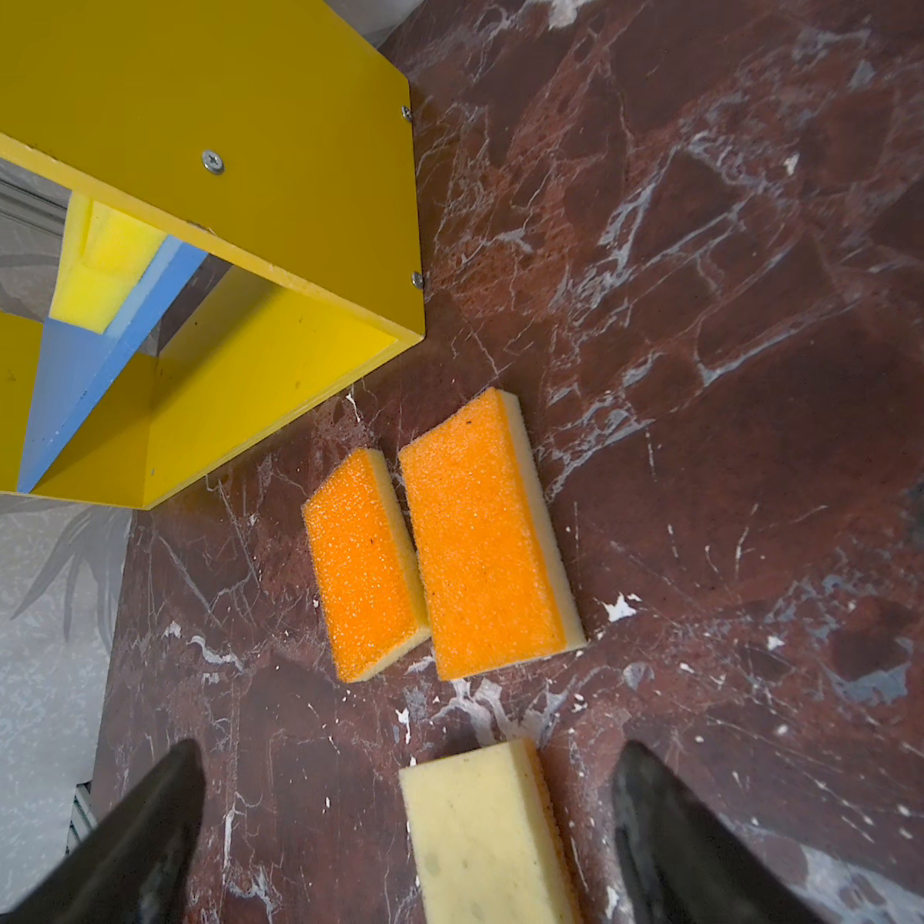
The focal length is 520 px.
Scanning this photo from bottom to top, which do you reach first, the pale speckled sponge at (484, 835) or the shelved orange sponge at (500, 601)?
Answer: the pale speckled sponge
Suppose the wrist-camera picture is spun 180 degrees. Of the shelved orange sponge at (500, 601) or the pale speckled sponge at (484, 835), which ends up closer to the image's top?
Answer: the pale speckled sponge
